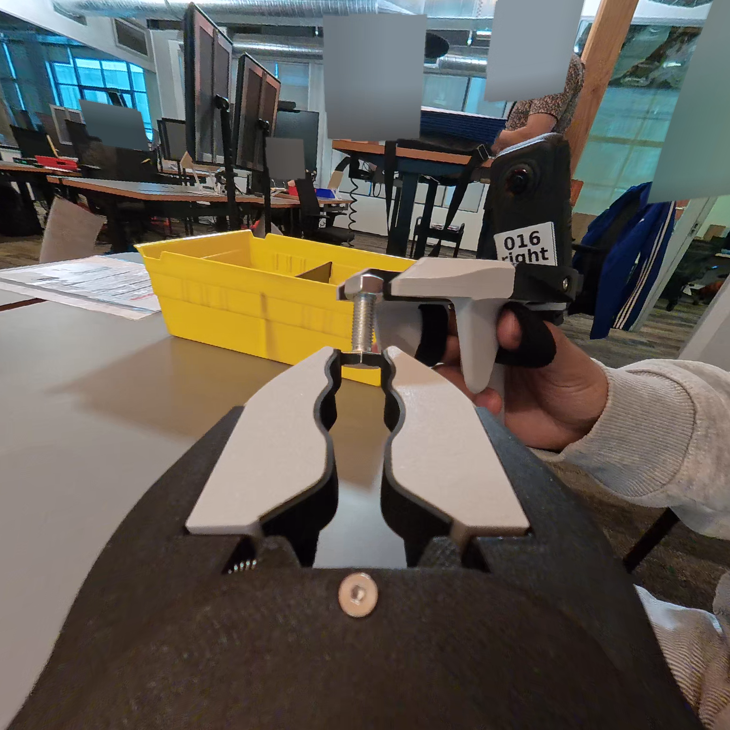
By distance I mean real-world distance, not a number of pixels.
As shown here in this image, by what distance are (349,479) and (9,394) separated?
29.0 cm

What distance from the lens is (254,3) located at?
13.367 feet

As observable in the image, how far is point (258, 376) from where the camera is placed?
1.105 feet

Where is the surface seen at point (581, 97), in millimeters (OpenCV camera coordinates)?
(1338, -1645, 2052)

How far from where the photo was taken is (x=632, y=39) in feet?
11.67

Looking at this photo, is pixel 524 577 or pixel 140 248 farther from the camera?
pixel 140 248

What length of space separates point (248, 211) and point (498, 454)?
3.11 meters

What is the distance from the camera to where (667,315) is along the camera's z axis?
386.5cm

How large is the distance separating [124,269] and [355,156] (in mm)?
1349

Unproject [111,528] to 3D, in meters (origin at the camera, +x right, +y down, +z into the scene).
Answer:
(-0.142, 0.092, 0.181)

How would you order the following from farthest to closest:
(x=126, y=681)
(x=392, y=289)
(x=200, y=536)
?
1. (x=392, y=289)
2. (x=200, y=536)
3. (x=126, y=681)

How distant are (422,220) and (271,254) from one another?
2.22 meters

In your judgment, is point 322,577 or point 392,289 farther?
point 392,289

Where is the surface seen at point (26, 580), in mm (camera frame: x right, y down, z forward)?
(-162, 104, 154)

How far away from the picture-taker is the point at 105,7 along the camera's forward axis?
4756 mm

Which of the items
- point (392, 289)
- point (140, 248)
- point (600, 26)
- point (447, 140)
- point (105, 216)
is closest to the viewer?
point (392, 289)

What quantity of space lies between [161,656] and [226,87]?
132.6 cm

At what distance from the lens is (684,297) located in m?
4.63

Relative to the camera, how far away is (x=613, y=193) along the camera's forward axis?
15.911 ft

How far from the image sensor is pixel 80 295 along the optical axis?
466 millimetres

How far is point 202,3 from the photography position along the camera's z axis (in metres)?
4.33

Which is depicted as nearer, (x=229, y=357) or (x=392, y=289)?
(x=392, y=289)

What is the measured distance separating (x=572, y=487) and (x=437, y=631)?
5.044 feet
